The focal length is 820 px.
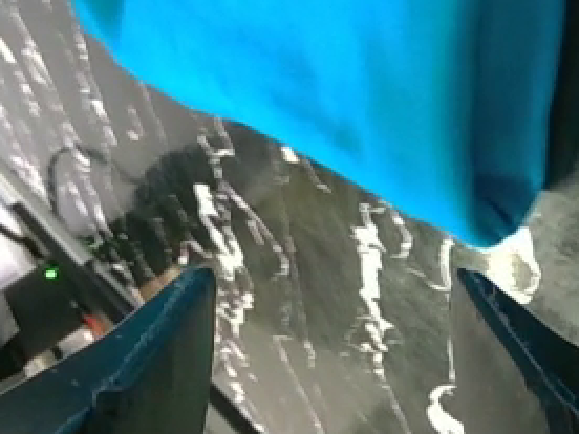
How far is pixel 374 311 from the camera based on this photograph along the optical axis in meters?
0.265

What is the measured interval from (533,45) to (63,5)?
0.261m

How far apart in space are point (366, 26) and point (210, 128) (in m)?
0.163

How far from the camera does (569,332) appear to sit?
186 millimetres

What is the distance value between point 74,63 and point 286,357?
166 millimetres

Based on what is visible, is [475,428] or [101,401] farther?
[475,428]

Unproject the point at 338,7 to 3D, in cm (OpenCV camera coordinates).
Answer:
(0.9, -3.6, 14.1)

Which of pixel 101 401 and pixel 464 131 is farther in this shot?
pixel 464 131

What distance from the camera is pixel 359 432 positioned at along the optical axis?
0.342 metres

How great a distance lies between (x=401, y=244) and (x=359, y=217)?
0.057 feet

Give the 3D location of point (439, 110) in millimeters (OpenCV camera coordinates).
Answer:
(25, -18, 133)

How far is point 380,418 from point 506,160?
18.3cm

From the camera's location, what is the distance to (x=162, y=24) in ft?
0.631

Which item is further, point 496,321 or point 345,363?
point 345,363

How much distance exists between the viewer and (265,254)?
31.8 centimetres

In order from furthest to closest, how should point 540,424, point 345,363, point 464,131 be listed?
point 345,363 → point 464,131 → point 540,424

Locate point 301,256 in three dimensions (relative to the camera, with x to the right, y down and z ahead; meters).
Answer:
(0.004, 0.014, 0.290)

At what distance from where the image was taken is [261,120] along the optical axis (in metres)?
0.179

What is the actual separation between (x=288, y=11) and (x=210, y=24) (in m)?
0.028

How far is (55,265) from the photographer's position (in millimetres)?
693

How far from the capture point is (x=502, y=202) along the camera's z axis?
16.1 cm

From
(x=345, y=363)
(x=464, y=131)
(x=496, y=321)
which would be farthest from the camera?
(x=345, y=363)

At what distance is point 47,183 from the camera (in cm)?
59.2
